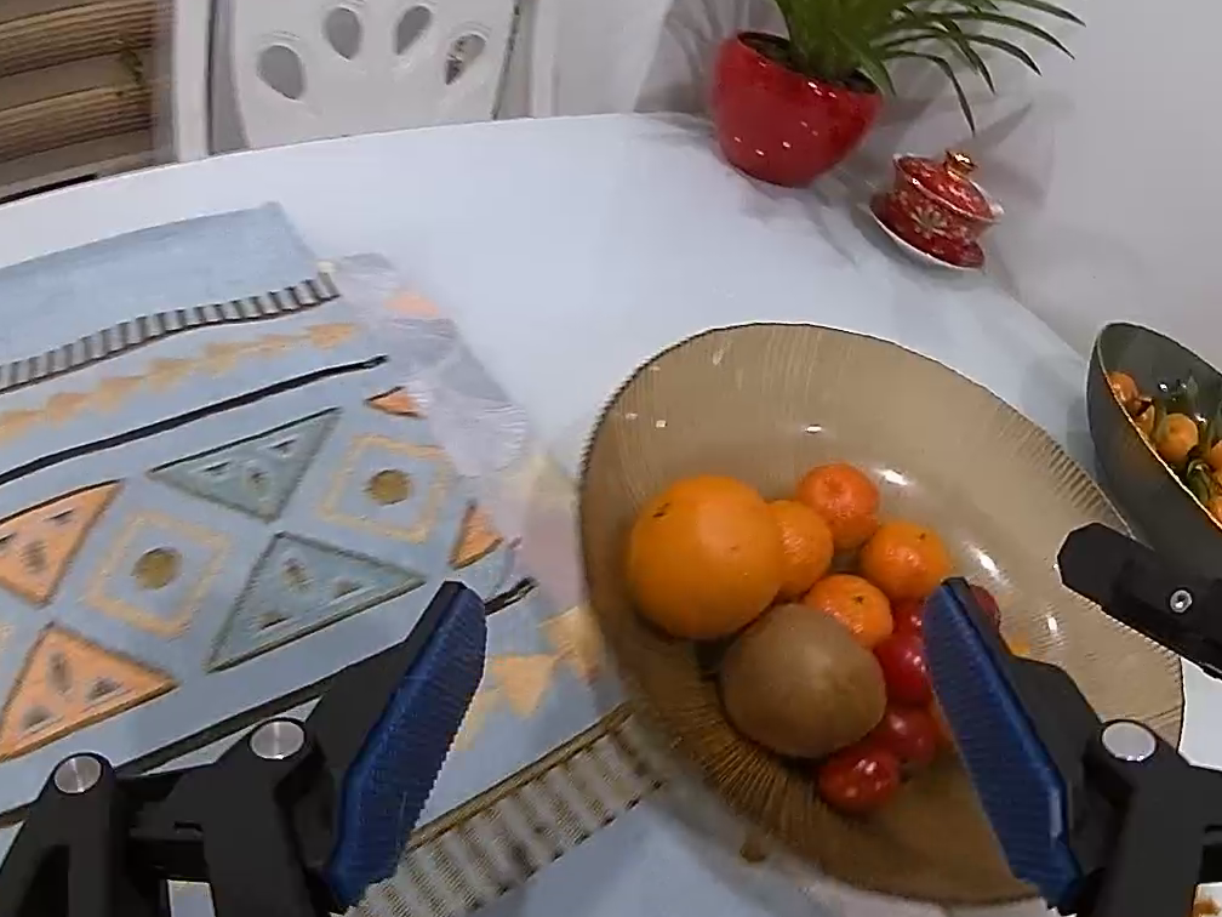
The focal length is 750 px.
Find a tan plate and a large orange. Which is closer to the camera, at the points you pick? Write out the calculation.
Tan plate: at (761, 405), depth ≈ 34.6 cm
Large orange: at (701, 558), depth ≈ 24.6 cm
Comparison: 24.6 < 34.6
Closer: large orange
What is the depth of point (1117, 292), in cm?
60.2
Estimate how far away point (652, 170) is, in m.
0.606
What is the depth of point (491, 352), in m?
0.373
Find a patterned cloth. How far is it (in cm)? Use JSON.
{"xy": [123, 542], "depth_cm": 21.1}
